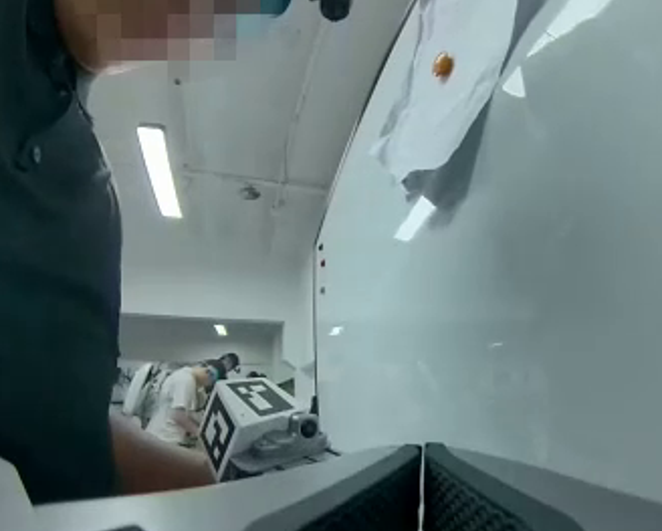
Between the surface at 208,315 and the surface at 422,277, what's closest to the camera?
the surface at 422,277

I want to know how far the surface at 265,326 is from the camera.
4.263 m

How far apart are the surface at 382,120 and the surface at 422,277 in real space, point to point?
0.308 m

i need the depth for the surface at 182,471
0.278 m

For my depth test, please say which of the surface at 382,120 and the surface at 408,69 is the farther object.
the surface at 382,120

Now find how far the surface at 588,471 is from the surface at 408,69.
0.459 m

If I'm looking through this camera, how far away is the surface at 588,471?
0.093 m

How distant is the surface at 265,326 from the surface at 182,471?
4.099 m

